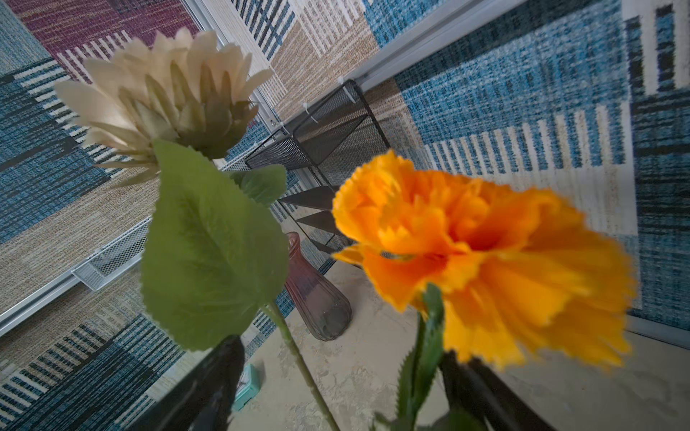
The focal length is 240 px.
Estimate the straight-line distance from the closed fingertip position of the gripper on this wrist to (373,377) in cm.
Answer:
38.3

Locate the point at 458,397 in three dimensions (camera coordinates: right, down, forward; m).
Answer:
(0.040, 0.059, 0.083)

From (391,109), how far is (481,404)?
380 millimetres

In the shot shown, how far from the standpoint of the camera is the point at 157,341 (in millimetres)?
583

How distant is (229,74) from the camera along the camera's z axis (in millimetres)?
127

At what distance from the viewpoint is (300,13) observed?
38.0cm

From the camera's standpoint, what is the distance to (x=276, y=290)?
132 millimetres

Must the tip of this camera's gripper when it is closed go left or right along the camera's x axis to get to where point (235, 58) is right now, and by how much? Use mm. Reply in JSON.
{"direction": "left", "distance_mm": 54}

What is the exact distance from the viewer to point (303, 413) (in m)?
0.43

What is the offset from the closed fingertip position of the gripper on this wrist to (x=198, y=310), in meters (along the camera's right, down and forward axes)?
(-0.061, -0.010, 0.011)

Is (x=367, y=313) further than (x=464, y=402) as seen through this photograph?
Yes

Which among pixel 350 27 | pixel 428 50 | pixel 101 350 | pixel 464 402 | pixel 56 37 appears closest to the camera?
pixel 464 402

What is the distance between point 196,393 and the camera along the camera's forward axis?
67 mm

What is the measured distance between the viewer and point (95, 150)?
0.51 m

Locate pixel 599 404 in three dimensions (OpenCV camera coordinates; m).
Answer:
(0.270, 0.188, 0.254)

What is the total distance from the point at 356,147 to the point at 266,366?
51.3cm

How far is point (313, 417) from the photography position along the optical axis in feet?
1.36

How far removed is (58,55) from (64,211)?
28.3 cm

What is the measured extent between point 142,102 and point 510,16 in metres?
0.30

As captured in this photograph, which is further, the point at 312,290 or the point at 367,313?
the point at 367,313

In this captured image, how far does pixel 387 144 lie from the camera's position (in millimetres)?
371

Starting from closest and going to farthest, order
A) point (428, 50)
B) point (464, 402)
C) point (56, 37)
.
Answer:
point (464, 402), point (428, 50), point (56, 37)

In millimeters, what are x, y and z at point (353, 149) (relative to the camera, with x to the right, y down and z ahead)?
(26, -127, 525)

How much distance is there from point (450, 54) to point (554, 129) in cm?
13.5

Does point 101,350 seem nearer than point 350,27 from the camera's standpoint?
No

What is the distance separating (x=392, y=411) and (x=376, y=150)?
15.82 inches

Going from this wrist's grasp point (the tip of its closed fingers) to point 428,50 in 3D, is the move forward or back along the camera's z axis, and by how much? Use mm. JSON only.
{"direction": "forward", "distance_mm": 148}
